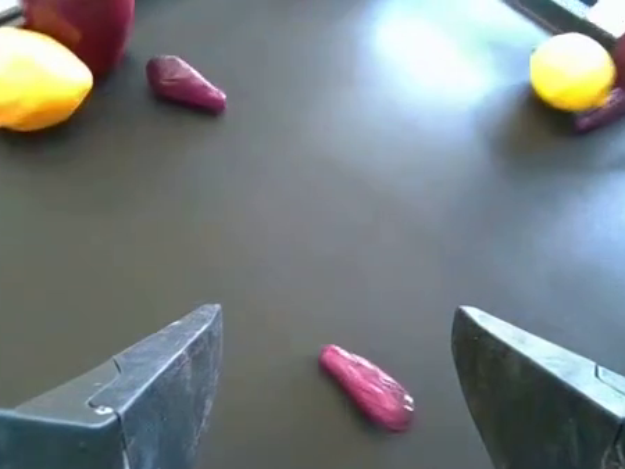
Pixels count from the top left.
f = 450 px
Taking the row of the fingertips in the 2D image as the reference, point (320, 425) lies below it.
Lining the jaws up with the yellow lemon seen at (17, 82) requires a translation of 16.7 centimetres to the left and 6.1 centimetres up.
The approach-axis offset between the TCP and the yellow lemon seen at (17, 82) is 17.2 centimetres.
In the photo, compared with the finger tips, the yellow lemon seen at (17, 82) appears higher.
